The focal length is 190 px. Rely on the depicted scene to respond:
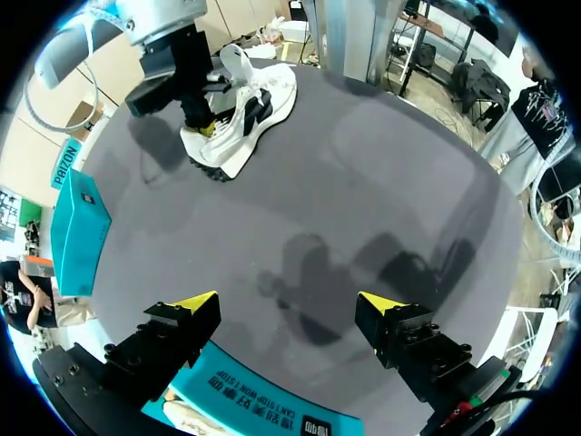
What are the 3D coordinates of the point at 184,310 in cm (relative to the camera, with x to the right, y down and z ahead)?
(-4.4, 3.7, 6.6)

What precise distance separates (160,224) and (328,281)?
0.34 metres

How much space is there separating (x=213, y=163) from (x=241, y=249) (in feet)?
0.48

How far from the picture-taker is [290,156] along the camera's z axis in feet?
1.07

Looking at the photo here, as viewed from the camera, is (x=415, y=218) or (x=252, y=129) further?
(x=252, y=129)

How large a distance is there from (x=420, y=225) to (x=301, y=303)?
0.765 ft

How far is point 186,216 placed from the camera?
1.082 feet

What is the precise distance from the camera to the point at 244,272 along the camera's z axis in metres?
0.29

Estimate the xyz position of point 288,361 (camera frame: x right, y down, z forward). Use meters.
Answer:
(-0.001, 0.226, 0.251)

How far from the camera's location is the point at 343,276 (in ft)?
0.89

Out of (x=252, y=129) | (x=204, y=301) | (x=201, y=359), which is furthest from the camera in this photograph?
(x=252, y=129)

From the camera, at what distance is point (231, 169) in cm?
31.5

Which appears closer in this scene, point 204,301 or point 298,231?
point 204,301

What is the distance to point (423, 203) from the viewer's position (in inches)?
10.80

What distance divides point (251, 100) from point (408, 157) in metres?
0.30

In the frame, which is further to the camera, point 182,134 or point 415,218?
point 415,218

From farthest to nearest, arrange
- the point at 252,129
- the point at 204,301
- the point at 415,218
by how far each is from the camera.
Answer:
1. the point at 252,129
2. the point at 415,218
3. the point at 204,301

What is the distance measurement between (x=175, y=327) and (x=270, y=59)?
62.6 cm

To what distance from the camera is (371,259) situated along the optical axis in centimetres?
27.0

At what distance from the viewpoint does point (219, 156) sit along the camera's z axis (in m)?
0.28

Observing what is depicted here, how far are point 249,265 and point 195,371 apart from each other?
7.50 inches

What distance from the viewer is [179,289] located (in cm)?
30.1

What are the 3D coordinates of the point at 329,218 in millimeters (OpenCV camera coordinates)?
(63, -6, 293)
